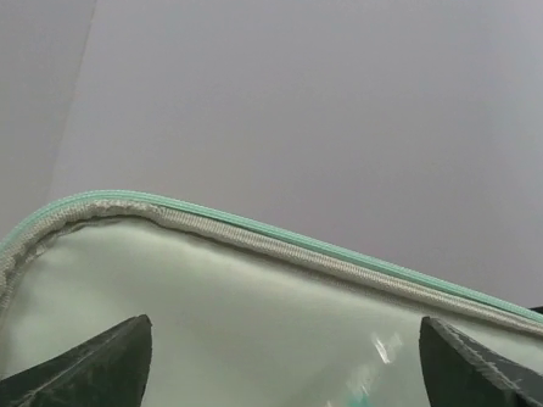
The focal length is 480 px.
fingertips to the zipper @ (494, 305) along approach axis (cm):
4
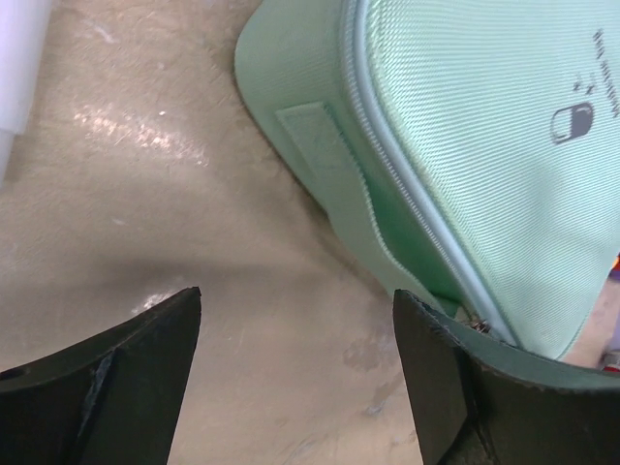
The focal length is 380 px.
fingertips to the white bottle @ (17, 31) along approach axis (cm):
4
